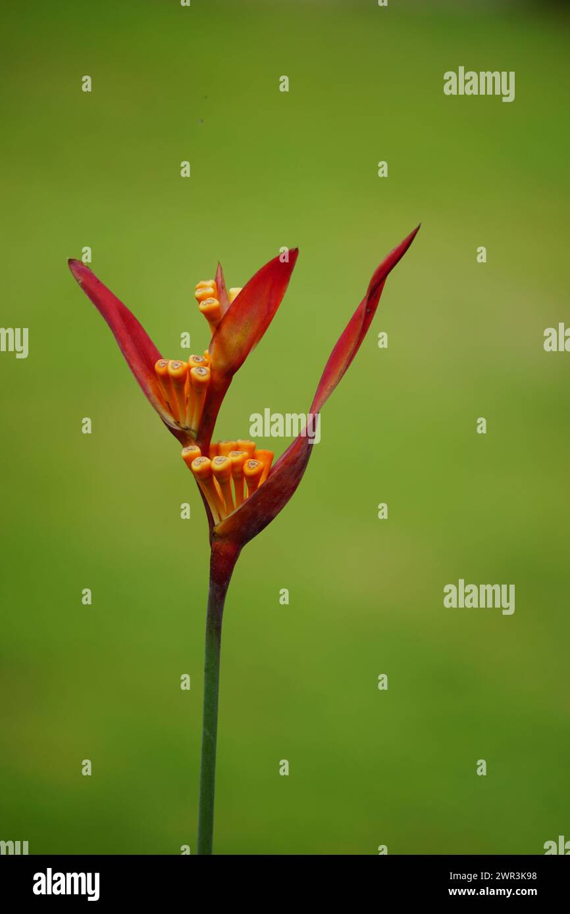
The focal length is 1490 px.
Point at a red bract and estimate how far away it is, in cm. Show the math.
Pixel: (300, 445)
Edge pixels: (239, 544), (418, 226)
Size in pixels = √((418 - 239)² + (544 - 226)²) = 365 px
Physical size ≈ 12.7 cm
Distance from the camera = focal length · physical size / size in pixels = 1490 · 12.7 / 365 = 51.8 cm
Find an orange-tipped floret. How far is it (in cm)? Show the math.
Pixel: (208, 486)
Edge pixels: (197, 457), (220, 520)
Size in pixels = √((220 - 197)² + (520 - 457)²) = 67 px
Physical size ≈ 2.4 cm
Distance from the camera = focal length · physical size / size in pixels = 1490 · 2.4 / 67 = 53.4 cm
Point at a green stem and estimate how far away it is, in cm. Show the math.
Pixel: (211, 686)
Edge pixels: (203, 851), (222, 544)
Size in pixels = √((222 - 203)² + (851 - 544)²) = 308 px
Physical size ≈ 11.0 cm
Distance from the camera = focal length · physical size / size in pixels = 1490 · 11.0 / 308 = 53.2 cm
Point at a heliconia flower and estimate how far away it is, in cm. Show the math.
Pixel: (239, 459)
Edge pixels: (202, 852), (220, 267)
Size in pixels = √((220 - 202)² + (852 - 267)²) = 585 px
Physical size ≈ 20.8 cm
Distance from the camera = focal length · physical size / size in pixels = 1490 · 20.8 / 585 = 53.0 cm
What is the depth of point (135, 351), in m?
0.541
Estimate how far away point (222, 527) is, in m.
0.529
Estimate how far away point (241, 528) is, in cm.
52.9
